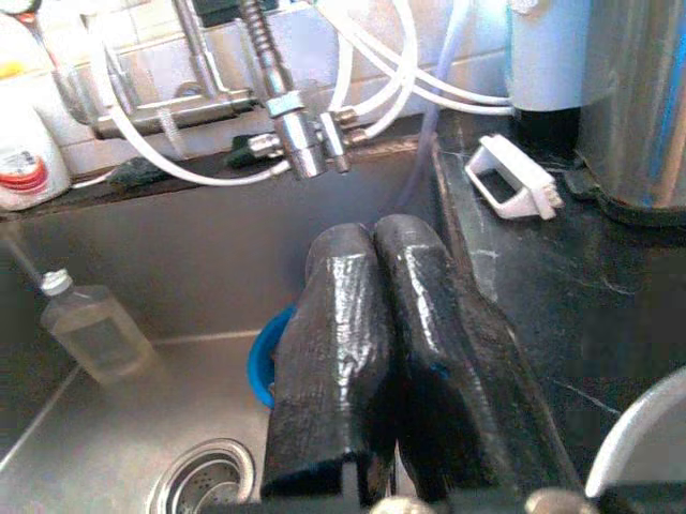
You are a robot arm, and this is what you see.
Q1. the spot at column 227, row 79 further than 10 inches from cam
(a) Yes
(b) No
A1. (a) Yes

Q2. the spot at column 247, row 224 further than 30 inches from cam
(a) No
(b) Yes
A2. (a) No

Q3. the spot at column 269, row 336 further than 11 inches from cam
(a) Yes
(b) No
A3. (a) Yes

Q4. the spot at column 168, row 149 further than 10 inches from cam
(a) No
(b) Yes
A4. (b) Yes

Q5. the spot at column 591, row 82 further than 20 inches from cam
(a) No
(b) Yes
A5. (a) No

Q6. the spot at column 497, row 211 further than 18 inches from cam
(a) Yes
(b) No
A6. (b) No

